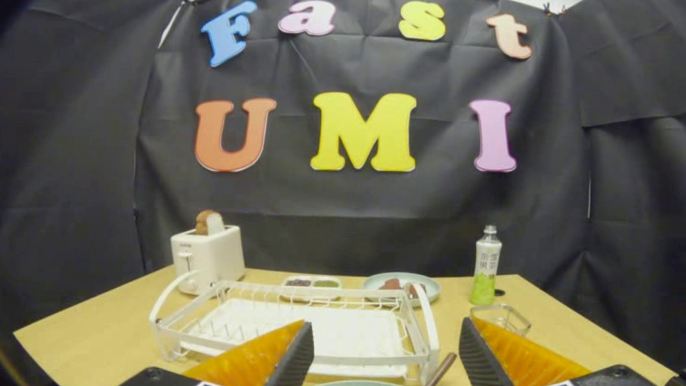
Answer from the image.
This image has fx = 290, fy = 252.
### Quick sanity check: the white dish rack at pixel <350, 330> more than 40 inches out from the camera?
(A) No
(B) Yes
A

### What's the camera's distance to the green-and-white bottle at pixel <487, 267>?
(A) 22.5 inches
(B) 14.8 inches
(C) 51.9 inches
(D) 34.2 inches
A

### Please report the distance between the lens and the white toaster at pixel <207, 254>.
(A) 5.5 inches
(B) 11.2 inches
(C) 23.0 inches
C

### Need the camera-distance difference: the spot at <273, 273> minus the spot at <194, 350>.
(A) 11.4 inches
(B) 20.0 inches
B

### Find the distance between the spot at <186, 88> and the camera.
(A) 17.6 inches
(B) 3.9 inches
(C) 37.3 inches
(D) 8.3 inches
C

